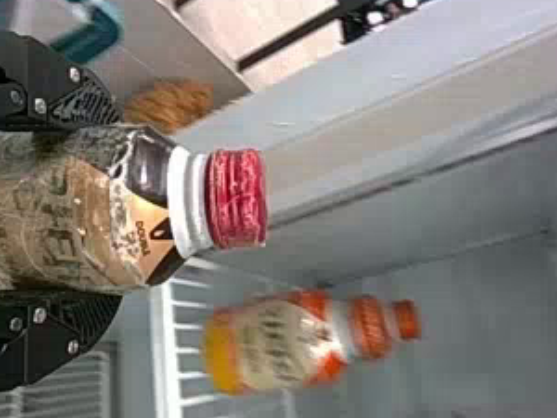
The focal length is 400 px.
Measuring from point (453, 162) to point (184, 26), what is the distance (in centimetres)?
96.8

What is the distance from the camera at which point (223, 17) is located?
1.27 metres

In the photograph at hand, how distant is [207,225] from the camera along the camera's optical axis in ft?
0.42

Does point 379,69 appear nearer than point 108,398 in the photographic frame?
Yes

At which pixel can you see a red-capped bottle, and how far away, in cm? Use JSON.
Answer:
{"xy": [47, 225], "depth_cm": 12.5}

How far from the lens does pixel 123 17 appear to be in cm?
97.6

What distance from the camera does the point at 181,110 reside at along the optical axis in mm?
1174

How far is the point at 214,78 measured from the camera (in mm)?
1232

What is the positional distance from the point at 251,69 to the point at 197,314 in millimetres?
1176

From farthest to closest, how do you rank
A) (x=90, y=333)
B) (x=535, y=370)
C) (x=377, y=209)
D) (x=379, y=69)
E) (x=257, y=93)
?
1. (x=535, y=370)
2. (x=377, y=209)
3. (x=257, y=93)
4. (x=379, y=69)
5. (x=90, y=333)

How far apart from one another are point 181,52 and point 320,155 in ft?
3.35

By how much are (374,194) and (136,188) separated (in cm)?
19.2

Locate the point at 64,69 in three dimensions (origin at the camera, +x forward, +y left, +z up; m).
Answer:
(0.134, 0.074, 0.048)

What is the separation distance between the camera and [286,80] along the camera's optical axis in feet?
0.74

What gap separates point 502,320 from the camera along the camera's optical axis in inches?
19.04

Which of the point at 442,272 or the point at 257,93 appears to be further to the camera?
the point at 442,272

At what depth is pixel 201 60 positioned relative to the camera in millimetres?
1154

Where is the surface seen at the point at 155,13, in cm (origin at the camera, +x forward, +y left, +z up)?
(98.3, 30.9, 48.6)
